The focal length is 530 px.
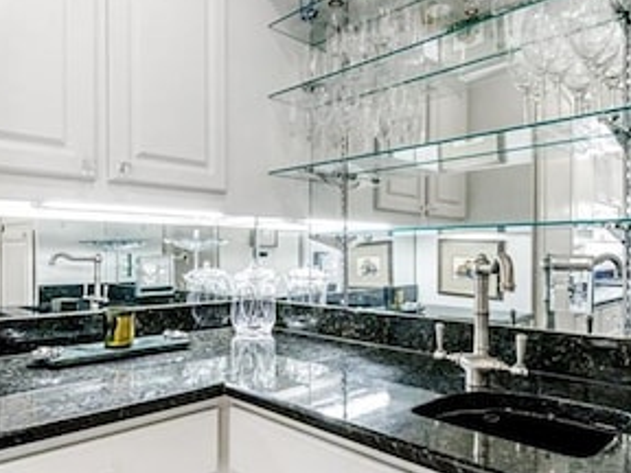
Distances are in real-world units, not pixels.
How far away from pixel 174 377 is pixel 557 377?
35.8 inches

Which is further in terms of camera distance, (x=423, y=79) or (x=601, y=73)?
(x=423, y=79)

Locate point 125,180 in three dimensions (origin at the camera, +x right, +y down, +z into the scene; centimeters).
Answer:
(-54, -16, 146)

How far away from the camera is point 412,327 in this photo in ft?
5.21

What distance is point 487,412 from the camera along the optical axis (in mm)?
1170

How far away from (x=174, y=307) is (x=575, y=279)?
125 cm

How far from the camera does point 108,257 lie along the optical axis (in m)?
1.70

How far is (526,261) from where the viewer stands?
1433 millimetres

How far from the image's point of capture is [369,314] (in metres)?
1.69

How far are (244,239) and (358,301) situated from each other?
0.53 meters

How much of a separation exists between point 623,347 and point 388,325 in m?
0.63

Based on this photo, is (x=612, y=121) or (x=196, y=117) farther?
(x=196, y=117)

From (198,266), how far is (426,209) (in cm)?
84

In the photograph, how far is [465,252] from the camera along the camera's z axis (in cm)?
156

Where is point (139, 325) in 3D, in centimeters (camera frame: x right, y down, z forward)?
(-60, 30, 175)

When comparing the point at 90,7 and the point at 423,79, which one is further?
the point at 423,79

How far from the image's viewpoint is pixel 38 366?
1.35 metres

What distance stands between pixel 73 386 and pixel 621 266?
50.2 inches

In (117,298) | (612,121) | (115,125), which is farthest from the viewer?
(117,298)

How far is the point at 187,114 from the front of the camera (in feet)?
5.30

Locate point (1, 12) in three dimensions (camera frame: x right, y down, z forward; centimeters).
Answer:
(-76, -54, 124)

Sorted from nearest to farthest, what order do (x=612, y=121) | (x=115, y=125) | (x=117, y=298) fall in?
(x=612, y=121) < (x=115, y=125) < (x=117, y=298)

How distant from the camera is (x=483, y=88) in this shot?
5.23 feet
